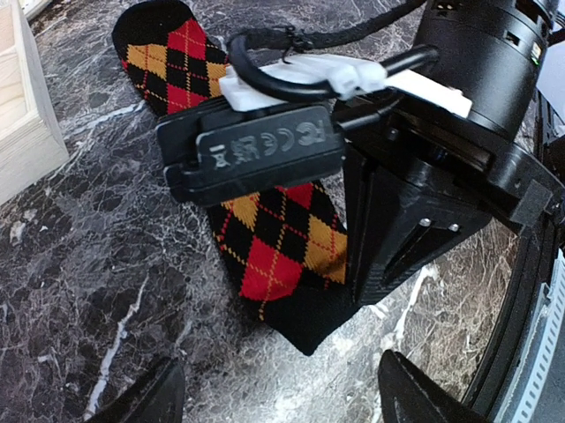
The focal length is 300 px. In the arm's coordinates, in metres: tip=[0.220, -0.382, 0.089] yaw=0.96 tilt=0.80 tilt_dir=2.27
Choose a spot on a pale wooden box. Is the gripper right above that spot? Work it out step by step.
Pale wooden box: at (32, 145)
Going straight down, the gripper lands at: (247, 350)
Gap right in the image: about -0.135 m
Gap up in the image: about 0.104 m
Image right, in the arm's axes = (cos(yaw), sin(yaw)) = (cos(0.96), sin(0.96)) = (0.574, 0.819)
Image up, in the arm's axes = (-sin(yaw), cos(yaw)) = (-0.819, 0.574)
Move = gap right * image right + gap up * image up = -0.135 * (0.574, 0.819) + 0.104 * (-0.819, 0.574) = (-0.163, -0.051) m
Target = tip + move = (0.220, -0.382) + (-0.163, -0.051) = (0.057, -0.433) m
Distance to move = sqrt((-0.163)^2 + (-0.051)^2) = 0.171 m
Lined up (within 0.02 m)? 0.171 >= 0.02, so no
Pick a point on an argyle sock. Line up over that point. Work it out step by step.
Argyle sock: at (281, 238)
Going straight down, the gripper lands at: (247, 350)
Gap right in the image: about 0.020 m
Gap up in the image: about 0.068 m
Image right, in the arm's axes = (cos(yaw), sin(yaw)) = (cos(0.96), sin(0.96)) = (0.574, 0.819)
Image up, in the arm's axes = (-sin(yaw), cos(yaw)) = (-0.819, 0.574)
Move = gap right * image right + gap up * image up = 0.020 * (0.574, 0.819) + 0.068 * (-0.819, 0.574) = (-0.044, 0.055) m
Target = tip + move = (0.220, -0.382) + (-0.044, 0.055) = (0.176, -0.327) m
Distance to move = sqrt((-0.044)^2 + 0.055^2) = 0.070 m
Already lined up (within 0.02 m)? 0.070 >= 0.02, so no
